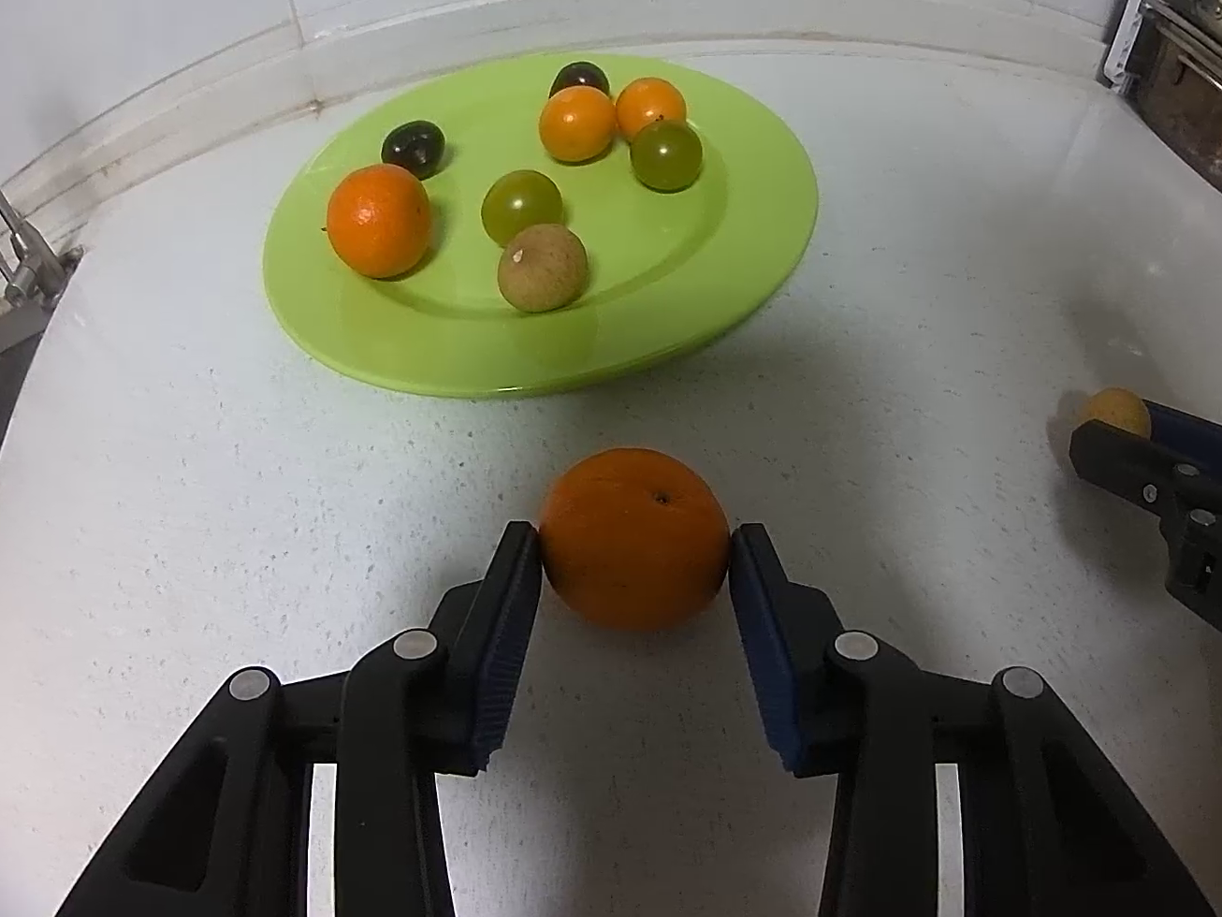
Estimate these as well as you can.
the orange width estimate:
4 cm.
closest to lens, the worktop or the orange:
The orange.
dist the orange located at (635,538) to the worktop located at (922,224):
19 cm.
